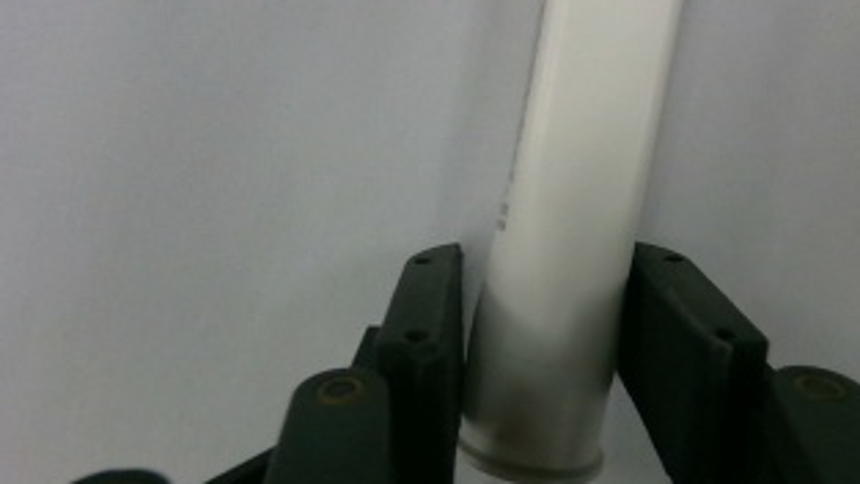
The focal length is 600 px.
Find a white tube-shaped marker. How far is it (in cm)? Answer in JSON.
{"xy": [539, 367], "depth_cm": 8.0}
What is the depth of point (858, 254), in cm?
10.6
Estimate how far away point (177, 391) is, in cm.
12.1
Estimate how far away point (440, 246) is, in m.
0.109
